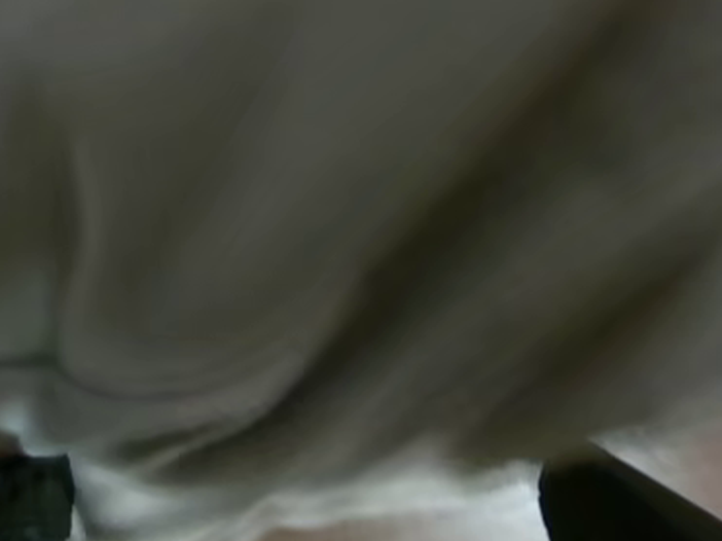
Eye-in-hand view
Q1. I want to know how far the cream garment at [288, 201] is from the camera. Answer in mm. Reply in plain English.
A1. It's 83 mm away.

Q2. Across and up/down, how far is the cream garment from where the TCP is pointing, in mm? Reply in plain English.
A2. Move the gripper 2 mm left and 41 mm up.

